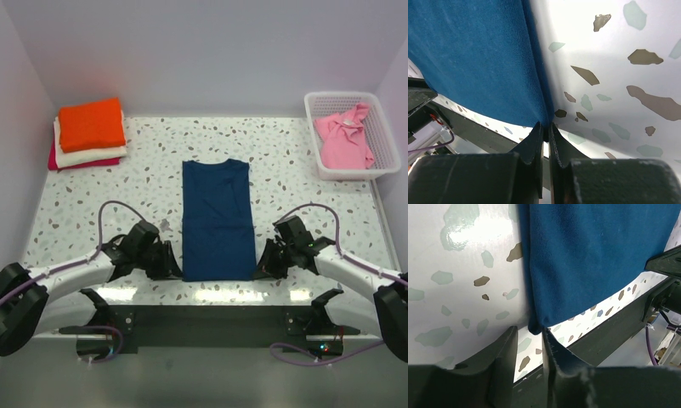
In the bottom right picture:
Q1. Where does the navy t-shirt at column 595, row 249 sit laterally compared with the fingertips? [centimeters] Round it.
A1. right 6

Q2. I'd like the distance from the camera to the navy t-shirt at column 595, row 249. [centimeters] Round it. Digits only.
A2. 16

